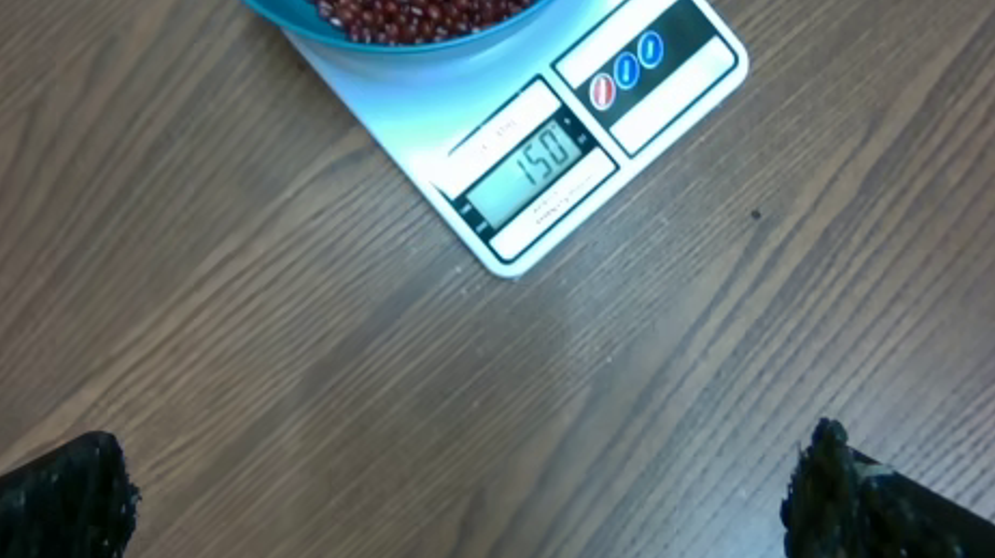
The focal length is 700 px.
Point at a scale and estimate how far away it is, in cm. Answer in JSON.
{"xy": [520, 119], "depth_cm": 31.2}
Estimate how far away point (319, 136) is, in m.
0.337
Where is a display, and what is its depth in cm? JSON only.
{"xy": [543, 158], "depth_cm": 31.4}
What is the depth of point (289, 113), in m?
0.339
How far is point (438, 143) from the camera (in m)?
0.313
